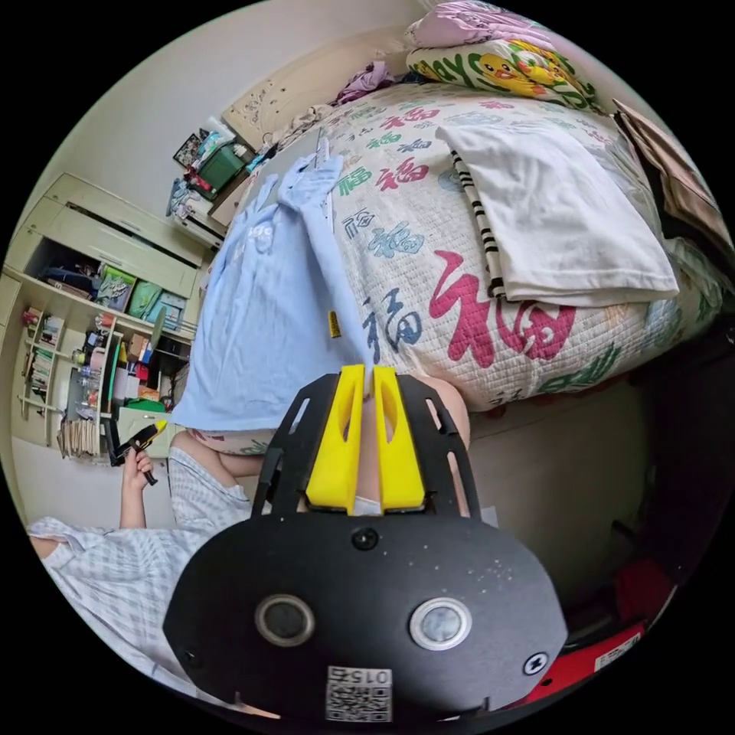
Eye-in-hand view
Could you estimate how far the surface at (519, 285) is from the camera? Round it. About 8 inches
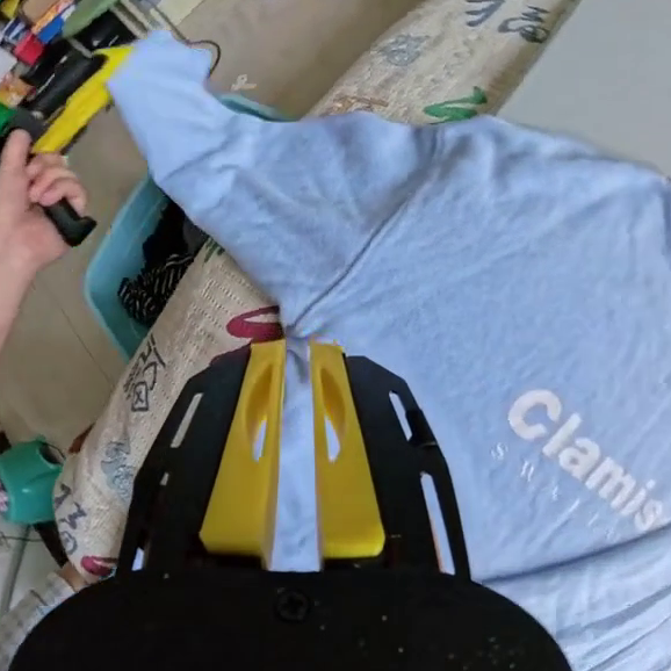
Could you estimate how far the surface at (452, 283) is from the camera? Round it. About 8 inches
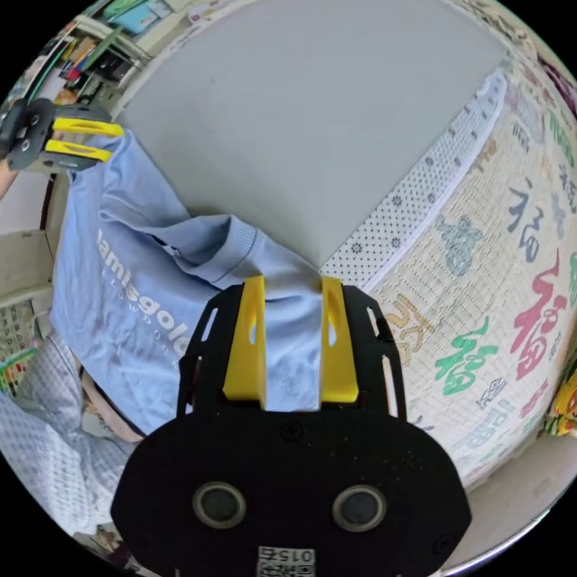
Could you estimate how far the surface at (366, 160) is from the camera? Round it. About 6 inches
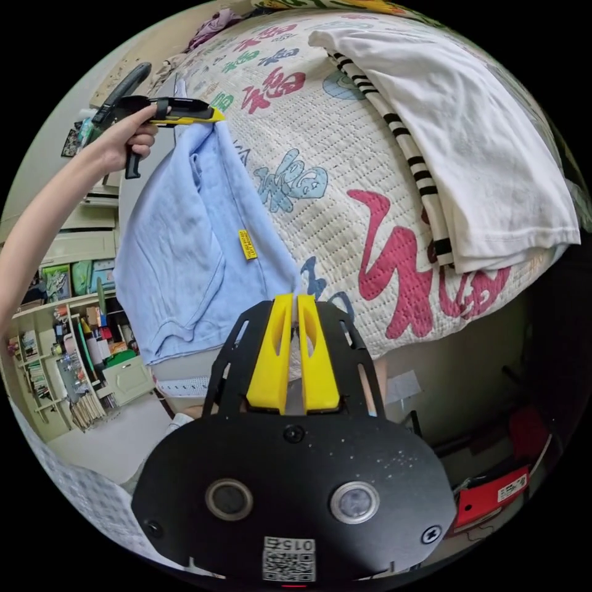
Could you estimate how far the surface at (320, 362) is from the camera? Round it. About 3 inches
